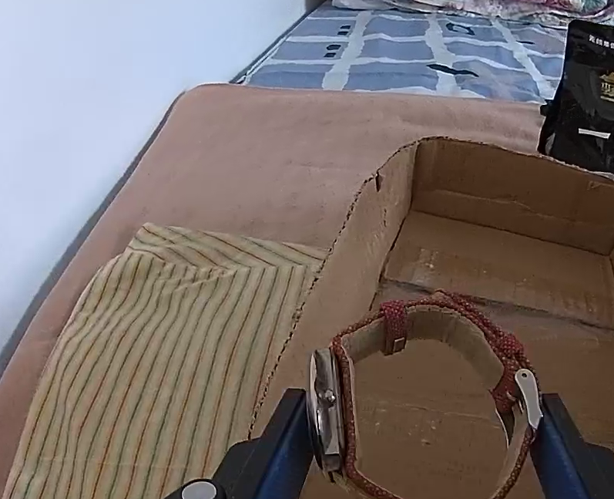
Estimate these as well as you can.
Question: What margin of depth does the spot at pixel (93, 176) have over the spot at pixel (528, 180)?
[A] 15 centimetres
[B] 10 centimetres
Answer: [B]

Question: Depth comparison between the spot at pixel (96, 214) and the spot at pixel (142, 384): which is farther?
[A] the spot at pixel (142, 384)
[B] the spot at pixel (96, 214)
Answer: [B]

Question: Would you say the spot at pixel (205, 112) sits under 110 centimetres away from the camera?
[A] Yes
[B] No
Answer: [A]

